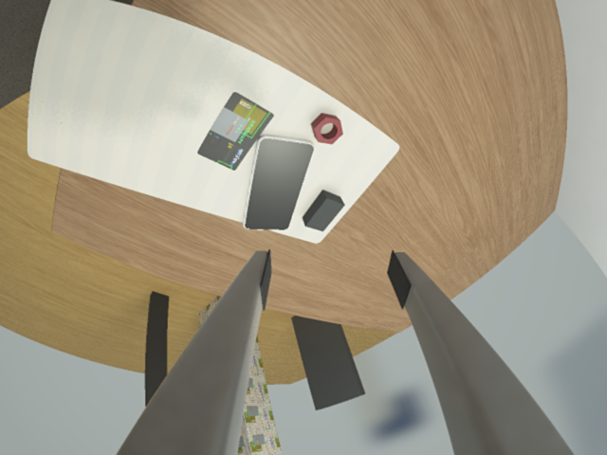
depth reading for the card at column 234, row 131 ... 10.5in.
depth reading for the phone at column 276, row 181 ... 12.6in.
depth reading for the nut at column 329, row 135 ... 11.5in.
